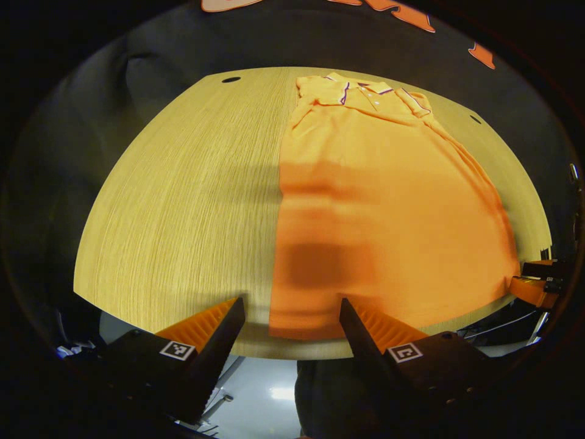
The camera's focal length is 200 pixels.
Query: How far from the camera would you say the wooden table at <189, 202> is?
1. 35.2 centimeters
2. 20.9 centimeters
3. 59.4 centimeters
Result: 2
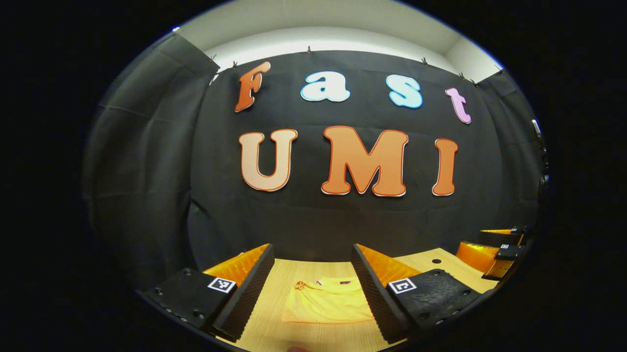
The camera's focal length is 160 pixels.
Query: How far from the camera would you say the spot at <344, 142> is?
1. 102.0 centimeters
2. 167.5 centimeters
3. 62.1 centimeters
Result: 3
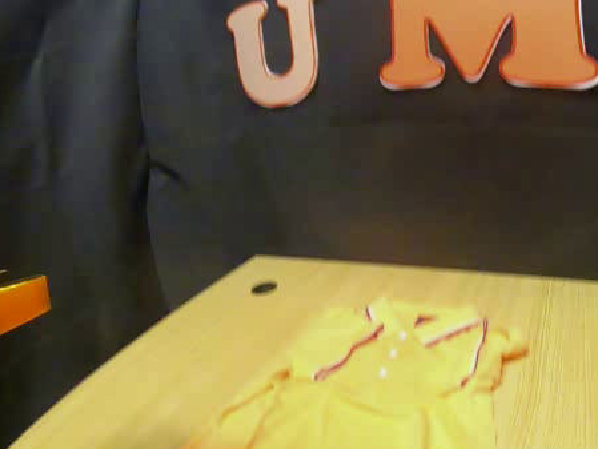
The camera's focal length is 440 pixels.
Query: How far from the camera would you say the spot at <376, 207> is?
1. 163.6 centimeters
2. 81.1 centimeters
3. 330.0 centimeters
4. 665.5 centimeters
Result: 2
